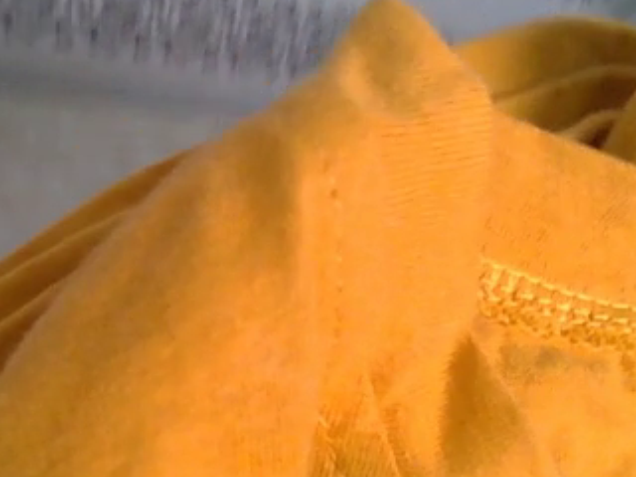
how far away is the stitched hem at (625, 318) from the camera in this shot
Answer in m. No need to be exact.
Roughly 0.12 m from the viewpoint.
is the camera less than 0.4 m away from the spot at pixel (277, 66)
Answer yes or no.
No.
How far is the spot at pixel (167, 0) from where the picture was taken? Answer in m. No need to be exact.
It's 0.52 m away.
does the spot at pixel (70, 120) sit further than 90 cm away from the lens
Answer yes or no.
No.
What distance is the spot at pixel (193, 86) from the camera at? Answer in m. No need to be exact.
The spot at pixel (193, 86) sits about 0.59 m away.
